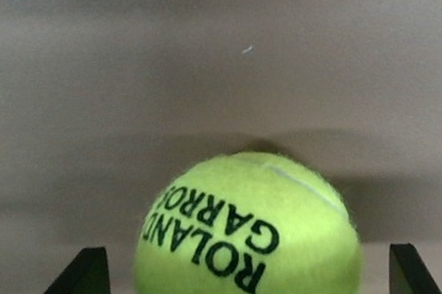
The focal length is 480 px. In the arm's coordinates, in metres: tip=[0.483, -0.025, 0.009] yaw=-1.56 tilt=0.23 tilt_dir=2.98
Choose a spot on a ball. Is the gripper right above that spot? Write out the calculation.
Ball: pixel (249, 278)
Where the gripper would land: (253, 226)
Gap right in the image ~ 0.005 m
Gap up in the image ~ 0.028 m, after correcting for the viewing angle (in raw pixels, the point is below the landing spot)
Image right, in the arm's axes = (cos(yaw), sin(yaw)) = (cos(-1.56), sin(-1.56)) = (0.011, -1.000)
Image up, in the arm's axes = (-sin(yaw), cos(yaw)) = (1.000, 0.011)
Move = gap right * image right + gap up * image up = 0.005 * (0.011, -1.000) + 0.028 * (1.000, 0.011) = (0.028, -0.005) m
New position = tip + move = (0.483, -0.025) + (0.028, -0.005) = (0.511, -0.030) m
Distance to move = sqrt(0.028**2 + (-0.005)**2) = 0.028 m
Lined up (within 0.02 m)? 0.028 >= 0.02, so no
